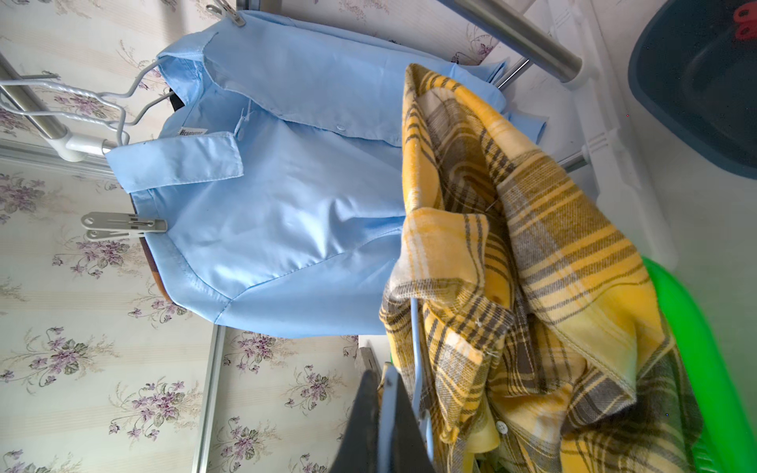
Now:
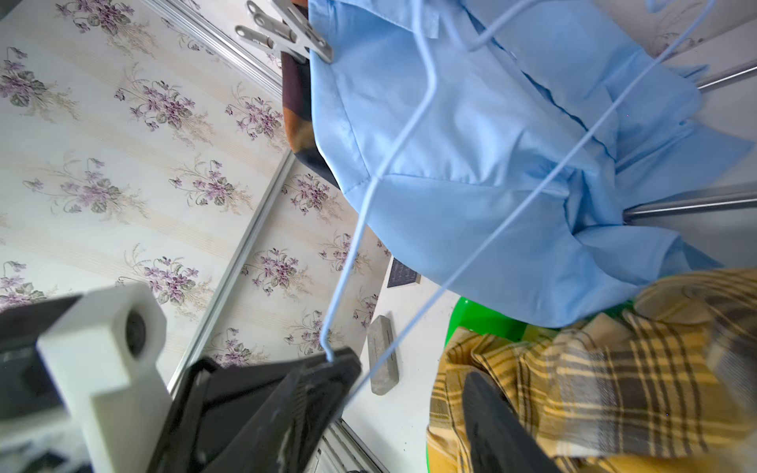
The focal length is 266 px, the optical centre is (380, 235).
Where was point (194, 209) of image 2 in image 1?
[161, 328]
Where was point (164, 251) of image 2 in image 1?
[145, 378]
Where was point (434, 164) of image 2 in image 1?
[277, 266]
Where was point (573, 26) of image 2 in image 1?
[388, 72]
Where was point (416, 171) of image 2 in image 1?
[266, 277]
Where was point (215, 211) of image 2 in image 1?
[181, 321]
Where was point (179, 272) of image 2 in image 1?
[165, 391]
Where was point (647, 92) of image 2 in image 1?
hidden
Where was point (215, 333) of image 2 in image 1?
[218, 429]
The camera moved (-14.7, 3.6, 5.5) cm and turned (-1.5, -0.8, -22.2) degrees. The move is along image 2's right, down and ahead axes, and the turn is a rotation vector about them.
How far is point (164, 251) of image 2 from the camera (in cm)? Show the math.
Same point in image 1: (145, 378)
Lens distortion: small, but non-square pixels can throw off triangulation
Estimated depth ~ 59.8 cm
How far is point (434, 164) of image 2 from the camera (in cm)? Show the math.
Same point in image 1: (277, 266)
Lens distortion: small
Without the rotation = (277, 266) rotated by (1.5, 0.8, 22.2) degrees = (279, 219)
Shift in x = 279 - 434 = -155 px
Pixels from centre = 279 - 380 = -101 px
Depth = (focal length * move right - pixels from centre * move ahead) / shift = (266 * (-14.7) - (-101) * 5.5) / (-155) = (-3910.2 - (-555.5)) / (-155) = -3354.7 / (-155) = 21.6 cm
